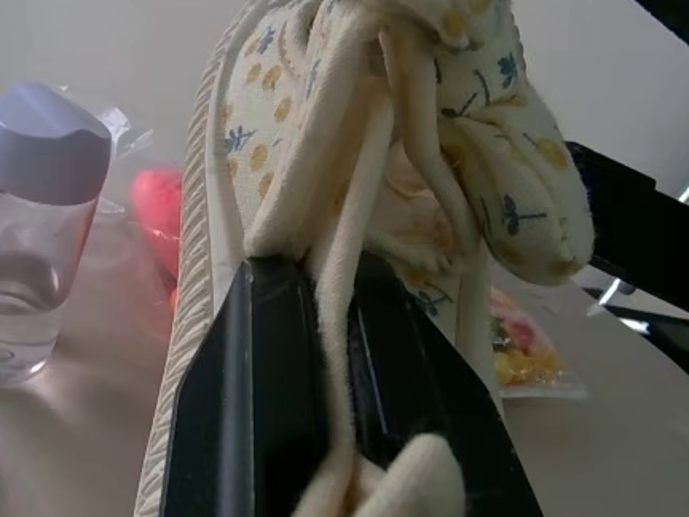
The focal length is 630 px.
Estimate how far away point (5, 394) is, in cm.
29.6
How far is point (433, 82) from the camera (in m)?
0.08
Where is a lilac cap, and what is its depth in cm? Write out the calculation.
Location: (43, 150)
Opposite edges: (22, 197), (69, 103)
Apparent size = sqrt((69 - 22)**2 + (197 - 103)**2) = 105 px
Real size ~ 4.3 cm
Distance = focal length * real size / apparent size = 630 * 4.3 / 105 = 25.8 cm
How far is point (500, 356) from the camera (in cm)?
43.3
